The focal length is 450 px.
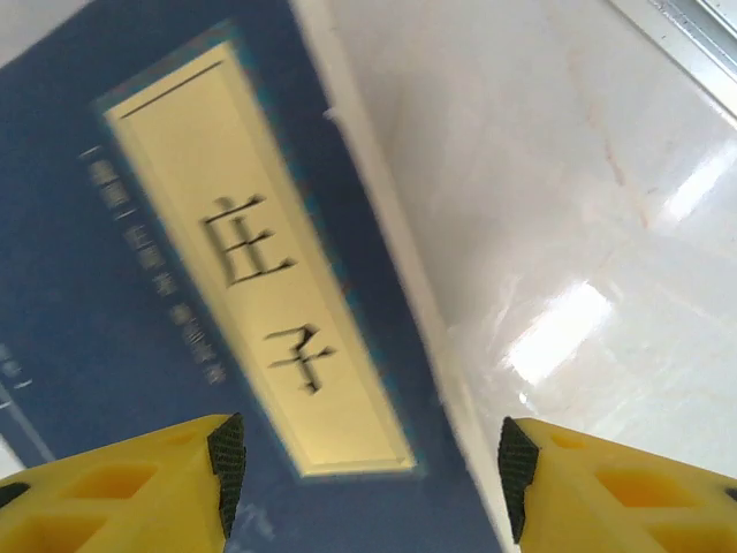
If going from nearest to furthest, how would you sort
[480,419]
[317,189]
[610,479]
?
[610,479] < [317,189] < [480,419]

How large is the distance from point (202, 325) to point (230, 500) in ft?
0.14

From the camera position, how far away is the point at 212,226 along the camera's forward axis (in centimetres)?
10.2

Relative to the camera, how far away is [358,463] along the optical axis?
120mm

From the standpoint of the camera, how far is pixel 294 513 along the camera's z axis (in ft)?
0.42

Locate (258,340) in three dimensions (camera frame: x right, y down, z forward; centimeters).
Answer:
(-2.6, 1.5, 11.0)

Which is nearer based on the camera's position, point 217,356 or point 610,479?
point 610,479

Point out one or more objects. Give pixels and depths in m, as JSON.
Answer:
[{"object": "cream label", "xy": [253, 288], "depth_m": 0.105}]

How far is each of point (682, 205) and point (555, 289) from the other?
0.04 m

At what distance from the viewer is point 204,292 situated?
108 millimetres

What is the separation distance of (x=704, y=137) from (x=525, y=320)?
6.1cm

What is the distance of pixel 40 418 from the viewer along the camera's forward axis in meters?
0.13

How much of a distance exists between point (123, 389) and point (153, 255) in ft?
0.14

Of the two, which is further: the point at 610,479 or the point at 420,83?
the point at 420,83

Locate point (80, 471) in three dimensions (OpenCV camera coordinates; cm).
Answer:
(-4.3, 2.9, 6.7)

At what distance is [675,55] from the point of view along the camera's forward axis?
102 mm

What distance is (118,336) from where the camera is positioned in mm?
116

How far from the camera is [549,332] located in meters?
0.12
